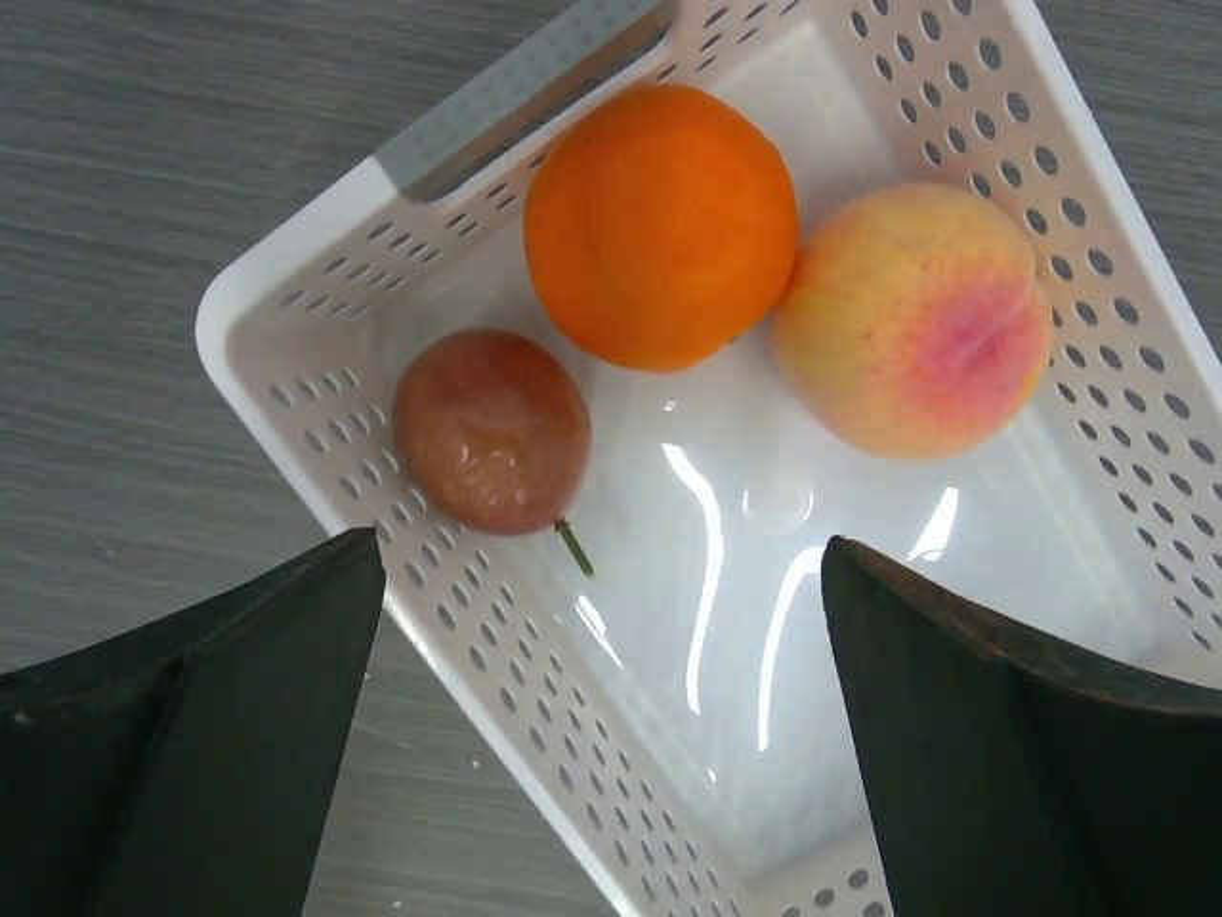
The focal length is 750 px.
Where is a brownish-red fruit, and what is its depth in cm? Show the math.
Location: (489, 411)
Opposite edges: (395, 394), (585, 464)
Apparent span = √((585 - 395)² + (464 - 394)²) = 202 px
Physical span ≈ 6.0 cm
Depth = focal length · physical span / apparent span = 750 · 6.0 / 202 = 22.3 cm
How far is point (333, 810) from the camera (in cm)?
29.7
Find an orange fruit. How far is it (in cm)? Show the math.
Location: (659, 220)
Opposite edges: (542, 305), (776, 149)
Apparent span = √((776 - 542)² + (305 - 149)²) = 281 px
Physical span ≈ 7.4 cm
Depth = focal length · physical span / apparent span = 750 · 7.4 / 281 = 19.8 cm
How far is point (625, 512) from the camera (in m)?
0.270
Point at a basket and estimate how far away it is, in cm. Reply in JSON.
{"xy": [659, 702], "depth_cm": 28.4}
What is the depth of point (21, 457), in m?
0.271
